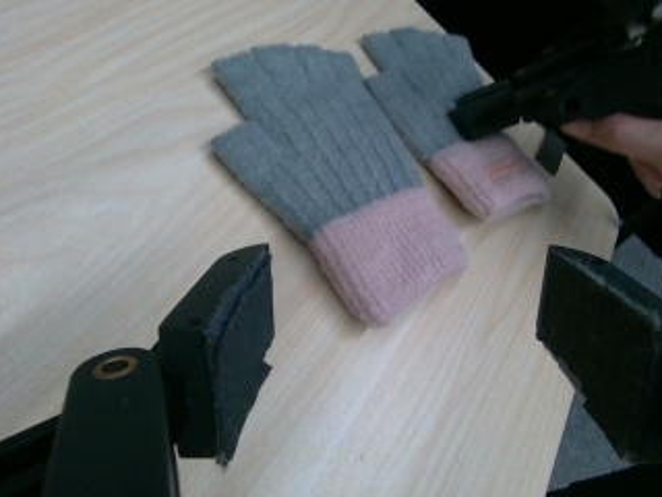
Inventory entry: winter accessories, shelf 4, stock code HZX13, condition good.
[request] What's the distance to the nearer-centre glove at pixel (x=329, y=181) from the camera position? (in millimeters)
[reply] 220
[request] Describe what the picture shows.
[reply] A pair of grey knitted gloves with pink cuffs lies on a pale wooden table, with black gripper jaws in the foreground and another black device held in a hand at the right.
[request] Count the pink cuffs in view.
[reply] Two
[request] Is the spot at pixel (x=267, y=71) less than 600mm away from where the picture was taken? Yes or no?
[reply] Yes
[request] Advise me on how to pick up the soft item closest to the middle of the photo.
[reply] Pinch the fabric gently and lift
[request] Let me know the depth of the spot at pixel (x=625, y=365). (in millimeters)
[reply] 69
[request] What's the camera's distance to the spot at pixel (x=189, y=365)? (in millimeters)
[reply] 71
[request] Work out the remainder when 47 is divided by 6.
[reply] The remainder is 5.
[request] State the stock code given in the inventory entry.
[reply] The stock code is HZX13.
